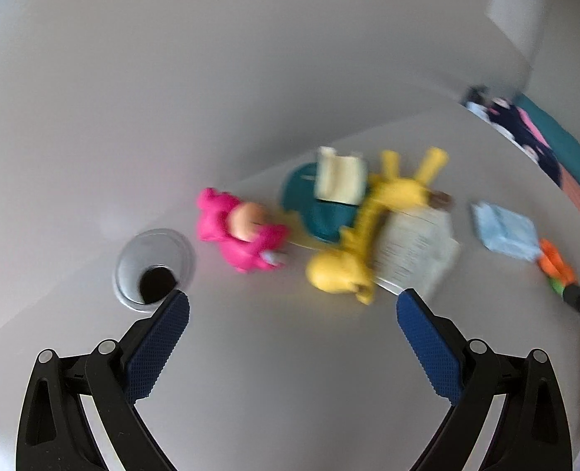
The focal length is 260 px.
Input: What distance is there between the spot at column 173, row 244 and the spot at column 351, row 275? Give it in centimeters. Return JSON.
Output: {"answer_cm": 12}
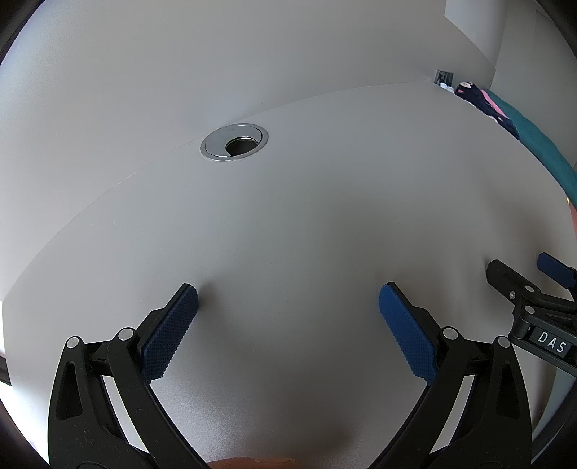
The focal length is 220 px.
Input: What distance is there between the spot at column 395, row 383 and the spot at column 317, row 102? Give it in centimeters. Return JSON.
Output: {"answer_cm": 30}
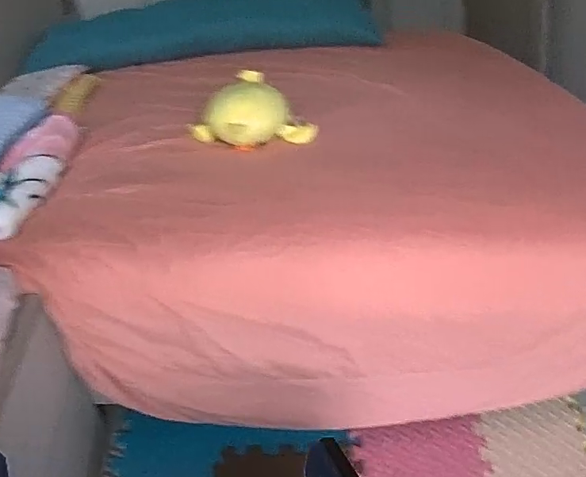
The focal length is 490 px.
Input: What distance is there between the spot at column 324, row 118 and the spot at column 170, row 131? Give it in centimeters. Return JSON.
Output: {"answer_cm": 36}
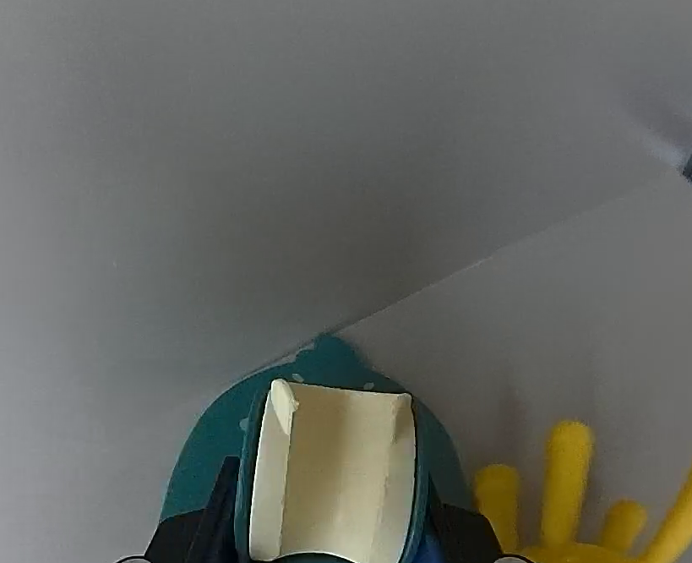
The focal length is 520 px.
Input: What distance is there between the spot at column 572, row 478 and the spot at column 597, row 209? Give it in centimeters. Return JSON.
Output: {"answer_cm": 22}
